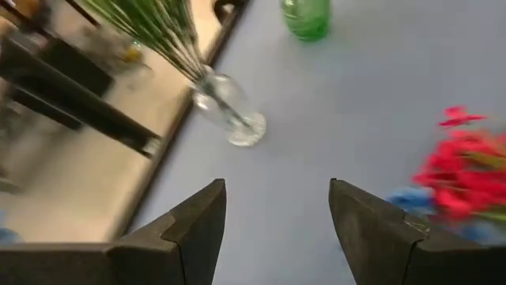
What side-to-side motion aligns the claw with the red flower at [457, 118] in centimetres?
18.0 cm right

Along the approach direction, how far must the gripper still advance to reach the red flower at [457, 118] in centimetres?
13.7 cm

